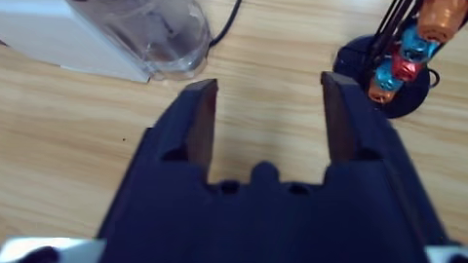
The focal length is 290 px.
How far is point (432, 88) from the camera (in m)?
0.345
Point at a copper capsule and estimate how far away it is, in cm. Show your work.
Location: (445, 8)
Opposite edges: (423, 2), (459, 25)
Span in pixels = sqrt((459 - 423)**2 + (25 - 2)**2) = 43 px
Physical span ~ 2.7 cm
Distance from the camera = focal length * physical span / span in pixels = 290 * 2.7 / 43 = 18.2 cm
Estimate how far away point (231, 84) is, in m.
0.361
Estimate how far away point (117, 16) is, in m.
0.234
